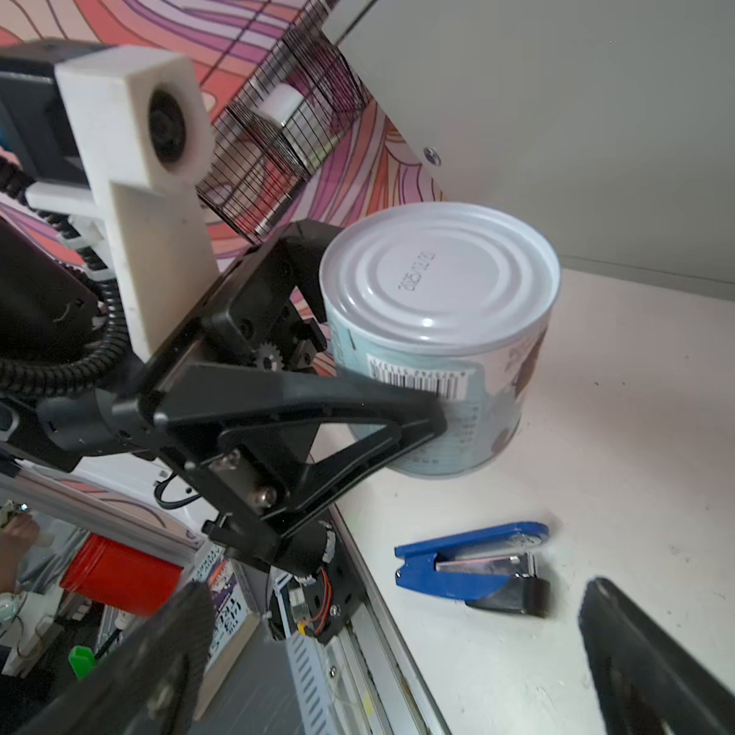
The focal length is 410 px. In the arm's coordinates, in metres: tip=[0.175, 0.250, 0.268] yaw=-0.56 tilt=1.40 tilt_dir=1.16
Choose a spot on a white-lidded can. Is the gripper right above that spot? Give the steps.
White-lidded can: at (438, 277)
Spot straight below the gripper: below the picture
Error right in the picture: about 0.035 m
Error up in the picture: about 0.075 m
Picture right, in the arm's axes = (cos(yaw), sin(yaw)) = (cos(-0.56), sin(-0.56)) = (0.847, -0.531)
Picture up, in the arm's axes = (-sin(yaw), cos(yaw)) = (0.531, 0.847)
Move = error right * picture right + error up * picture up = 0.035 * (0.847, -0.531) + 0.075 * (0.531, 0.847) = (0.069, 0.045) m
Goal = tip + move = (0.175, 0.250) + (0.069, 0.045) = (0.244, 0.295) m
Distance to move = sqrt(0.069^2 + 0.045^2) = 0.082 m
Lined up (within 0.02 m)? 0.082 >= 0.02, so no
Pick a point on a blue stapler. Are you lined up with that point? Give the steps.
Blue stapler: at (475, 568)
Spot straight below the gripper: below the picture
Error right in the picture: about -0.103 m
Error up in the picture: about 0.125 m
Picture right, in the arm's axes = (cos(yaw), sin(yaw)) = (cos(-0.56), sin(-0.56)) = (0.847, -0.531)
Picture up, in the arm's axes = (-sin(yaw), cos(yaw)) = (0.531, 0.847)
Move = error right * picture right + error up * picture up = -0.103 * (0.847, -0.531) + 0.125 * (0.531, 0.847) = (-0.021, 0.161) m
Goal = tip + move = (0.175, 0.250) + (-0.021, 0.161) = (0.154, 0.411) m
Distance to move = sqrt((-0.021)^2 + 0.161^2) = 0.162 m
Lined up (within 0.02 m)? 0.162 >= 0.02, so no
